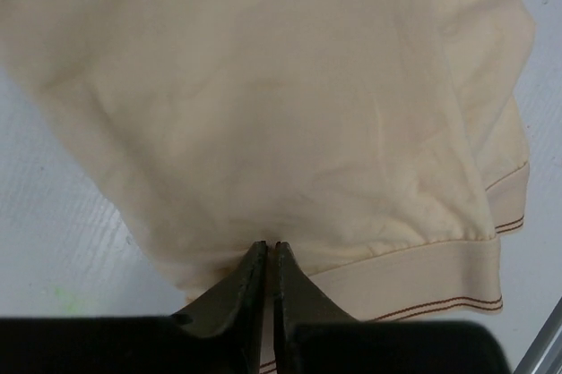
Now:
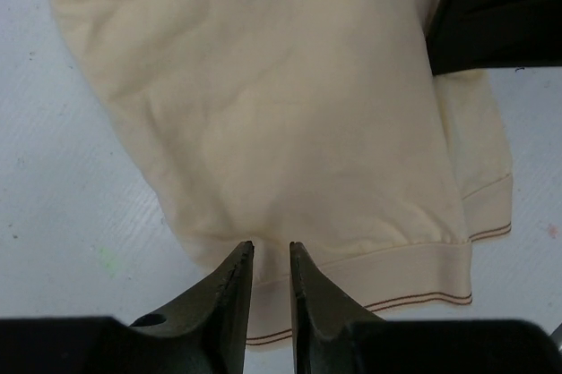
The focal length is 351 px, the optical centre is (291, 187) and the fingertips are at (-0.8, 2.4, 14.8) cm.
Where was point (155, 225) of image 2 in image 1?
[120, 247]
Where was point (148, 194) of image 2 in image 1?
[103, 210]
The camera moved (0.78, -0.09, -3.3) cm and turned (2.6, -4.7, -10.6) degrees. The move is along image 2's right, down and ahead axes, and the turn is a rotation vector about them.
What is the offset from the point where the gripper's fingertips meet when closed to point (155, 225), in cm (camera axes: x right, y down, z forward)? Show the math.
In image 1: (120, 247)
Lens distortion: small
Corrected for the turn = (120, 247) rotated by (-2.6, 4.7, 10.6) degrees = (144, 232)
Parallax in x = 144 - 155 = -11 px
Pixels from centre = 144 - 291 = -147 px
Depth = (focal length * move right - pixels from centre * move ahead) / parallax = (351 * 0.78 - (-147) * (-3.3)) / (-11) = (273.78 - 485.1) / (-11) = -211.32 / (-11) = 19.2 cm
Right of the camera = (x - centre x) * depth / focal length = (155 - 291) * 19.2 / 351 = -7.4 cm
Down from the camera = (y - centre y) * depth / focal length = (225 - 187) * 19.2 / 351 = 2.1 cm
From the fingertips = (right, down, depth) - fingertips = (-7.4, 2.1, 19.2) - (-0.8, 2.4, 14.8) = (-6.6, -0.3, 4.4) cm
Between the fingers? no
